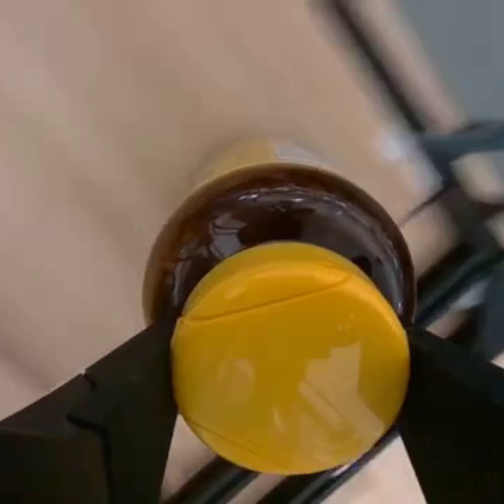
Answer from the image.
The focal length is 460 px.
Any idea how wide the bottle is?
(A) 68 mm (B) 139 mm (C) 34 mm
(A)
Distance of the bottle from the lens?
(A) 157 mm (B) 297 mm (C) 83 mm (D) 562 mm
(C)
